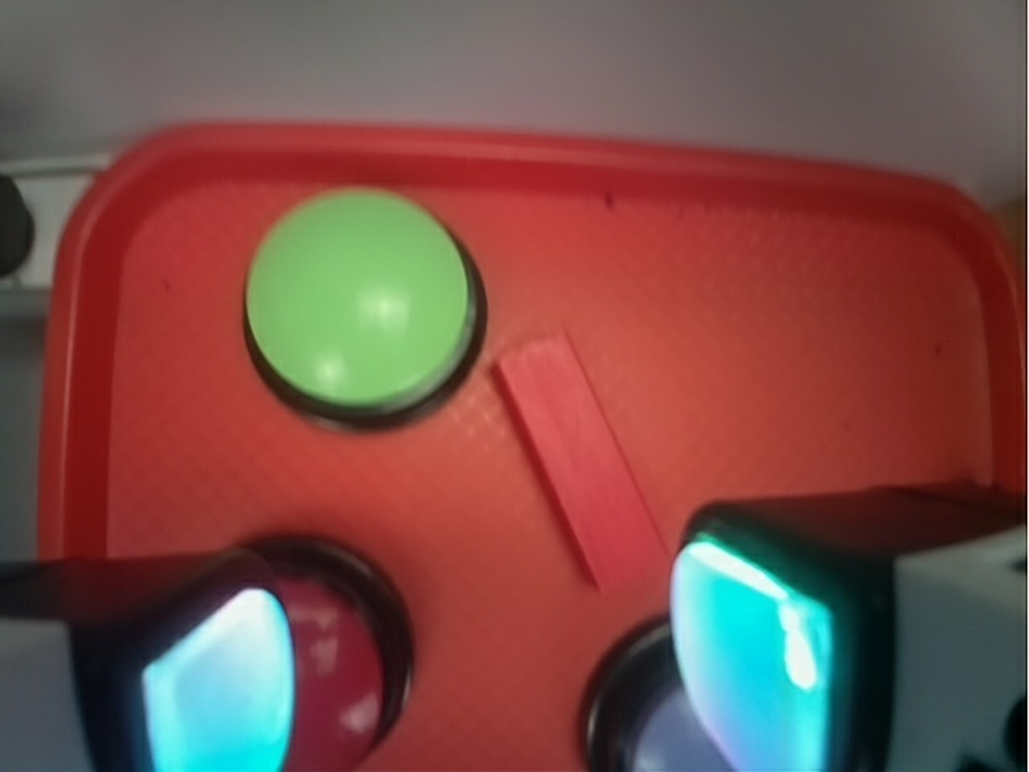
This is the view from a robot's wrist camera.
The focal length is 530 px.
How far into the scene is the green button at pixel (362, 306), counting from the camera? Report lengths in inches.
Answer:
Approximately 6.4 inches.
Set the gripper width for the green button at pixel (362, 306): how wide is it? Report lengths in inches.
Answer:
Approximately 2.8 inches.
